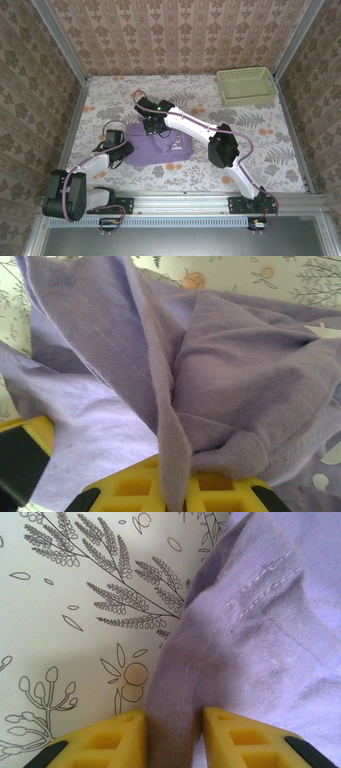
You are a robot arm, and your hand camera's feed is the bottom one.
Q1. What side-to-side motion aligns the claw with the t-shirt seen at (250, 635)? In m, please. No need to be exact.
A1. right 0.03 meters

